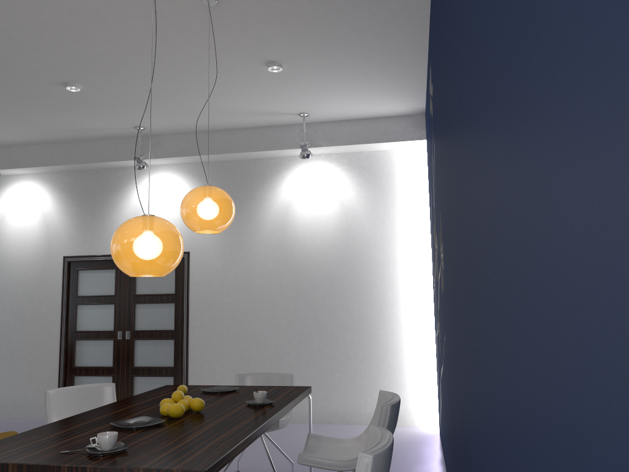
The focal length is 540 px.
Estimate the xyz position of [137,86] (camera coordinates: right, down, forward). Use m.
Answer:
(-1.72, -1.45, 5.30)

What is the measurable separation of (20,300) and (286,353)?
12.0 feet

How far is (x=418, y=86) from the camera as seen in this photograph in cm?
542

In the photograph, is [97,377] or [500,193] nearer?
[500,193]

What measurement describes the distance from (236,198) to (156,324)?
1881 millimetres

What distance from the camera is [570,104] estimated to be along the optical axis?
64 cm

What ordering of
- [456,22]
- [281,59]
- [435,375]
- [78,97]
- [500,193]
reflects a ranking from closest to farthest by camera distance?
[500,193], [456,22], [281,59], [78,97], [435,375]

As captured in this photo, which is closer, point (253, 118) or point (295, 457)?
point (295, 457)

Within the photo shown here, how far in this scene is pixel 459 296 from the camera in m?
2.41

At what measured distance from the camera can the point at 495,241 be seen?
4.19 feet

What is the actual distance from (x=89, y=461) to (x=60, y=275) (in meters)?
5.61

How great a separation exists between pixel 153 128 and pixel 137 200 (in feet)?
3.41

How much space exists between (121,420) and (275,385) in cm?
193

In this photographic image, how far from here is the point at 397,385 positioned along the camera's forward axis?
6194mm

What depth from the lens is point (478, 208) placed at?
1583 mm

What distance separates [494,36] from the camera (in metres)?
1.17

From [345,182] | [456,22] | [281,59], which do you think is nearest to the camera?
[456,22]

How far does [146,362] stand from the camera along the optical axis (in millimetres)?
6814

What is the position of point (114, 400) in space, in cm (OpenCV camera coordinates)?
(-152, 125, 414)

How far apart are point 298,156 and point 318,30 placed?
8.39 feet

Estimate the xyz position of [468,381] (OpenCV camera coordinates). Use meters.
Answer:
(0.60, 0.56, 2.10)

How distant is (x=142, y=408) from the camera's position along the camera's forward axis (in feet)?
10.5

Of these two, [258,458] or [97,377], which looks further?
[97,377]
